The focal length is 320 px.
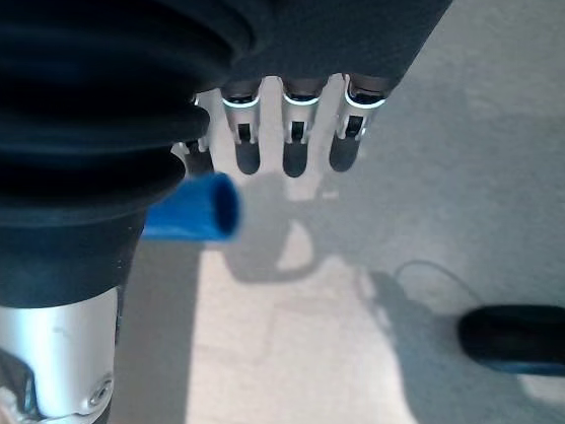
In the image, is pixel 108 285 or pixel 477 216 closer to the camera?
pixel 108 285

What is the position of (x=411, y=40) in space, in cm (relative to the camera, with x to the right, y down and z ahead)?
(3.3, -4.4, 8.8)

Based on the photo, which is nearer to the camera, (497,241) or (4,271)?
(4,271)

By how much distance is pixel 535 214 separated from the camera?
1.272ft

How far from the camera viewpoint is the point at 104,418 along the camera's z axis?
0.353ft

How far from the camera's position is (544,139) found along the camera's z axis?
1.306 feet

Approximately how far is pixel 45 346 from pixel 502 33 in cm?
55.4

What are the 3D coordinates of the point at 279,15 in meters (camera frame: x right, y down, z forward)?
(-0.001, -0.043, 0.074)

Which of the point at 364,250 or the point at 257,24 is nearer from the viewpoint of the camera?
the point at 257,24

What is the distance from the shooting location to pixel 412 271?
0.42 metres

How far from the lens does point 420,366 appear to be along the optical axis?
1.306 ft

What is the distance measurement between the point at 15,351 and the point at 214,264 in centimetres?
45.3

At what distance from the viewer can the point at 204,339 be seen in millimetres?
508

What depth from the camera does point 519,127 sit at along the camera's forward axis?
410mm

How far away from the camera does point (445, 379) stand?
38.7 cm

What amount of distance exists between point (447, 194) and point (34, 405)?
1.463ft
